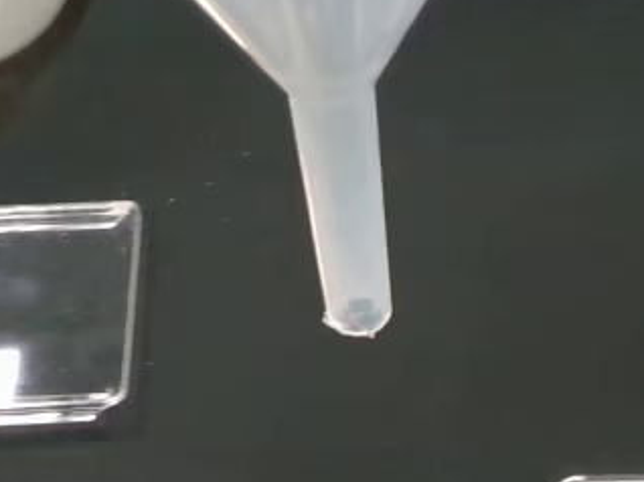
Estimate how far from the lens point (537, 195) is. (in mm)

484 mm

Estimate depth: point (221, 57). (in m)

0.548 m

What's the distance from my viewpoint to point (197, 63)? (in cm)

54.5 cm

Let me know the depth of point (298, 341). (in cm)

43.8 cm

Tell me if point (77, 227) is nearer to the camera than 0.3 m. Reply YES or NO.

NO

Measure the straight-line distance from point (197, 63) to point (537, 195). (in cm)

16.3 cm

